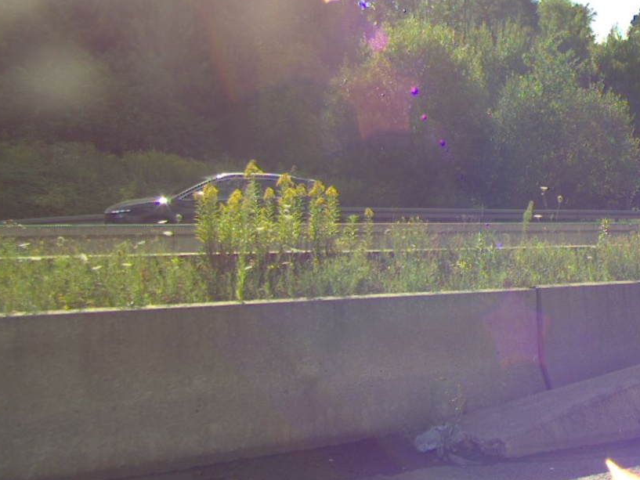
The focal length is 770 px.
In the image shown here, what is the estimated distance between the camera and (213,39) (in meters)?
42.9

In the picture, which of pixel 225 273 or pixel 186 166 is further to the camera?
pixel 186 166

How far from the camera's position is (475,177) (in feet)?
94.6

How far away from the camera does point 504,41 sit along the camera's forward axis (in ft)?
164

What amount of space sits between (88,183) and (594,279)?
23.2 meters

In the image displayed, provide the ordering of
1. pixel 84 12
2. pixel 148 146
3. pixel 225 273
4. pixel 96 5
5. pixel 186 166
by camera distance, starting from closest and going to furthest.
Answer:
pixel 225 273 < pixel 186 166 < pixel 148 146 < pixel 96 5 < pixel 84 12

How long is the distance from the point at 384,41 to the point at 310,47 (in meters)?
14.5

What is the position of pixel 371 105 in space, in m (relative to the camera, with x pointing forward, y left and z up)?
(25.71, -1.75, 4.33)

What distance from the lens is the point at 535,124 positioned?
29974 mm

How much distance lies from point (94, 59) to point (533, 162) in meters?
20.0

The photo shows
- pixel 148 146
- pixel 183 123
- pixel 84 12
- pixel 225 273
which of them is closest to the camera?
pixel 225 273

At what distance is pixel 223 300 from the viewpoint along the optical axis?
4626 millimetres

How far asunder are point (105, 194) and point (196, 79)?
17.5 m

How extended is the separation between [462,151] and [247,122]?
20.9 metres

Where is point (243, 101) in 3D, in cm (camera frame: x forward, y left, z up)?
(4597, 427, 773)

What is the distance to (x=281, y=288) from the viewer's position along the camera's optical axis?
17.0 ft

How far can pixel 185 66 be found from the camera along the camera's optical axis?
4230cm

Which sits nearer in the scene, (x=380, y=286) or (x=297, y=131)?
(x=380, y=286)

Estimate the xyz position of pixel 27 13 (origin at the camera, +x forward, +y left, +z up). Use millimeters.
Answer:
(40818, 13990, 10741)

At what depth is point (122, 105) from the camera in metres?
35.8

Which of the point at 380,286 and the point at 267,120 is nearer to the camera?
the point at 380,286

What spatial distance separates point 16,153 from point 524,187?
2031cm

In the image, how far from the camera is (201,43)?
1739 inches
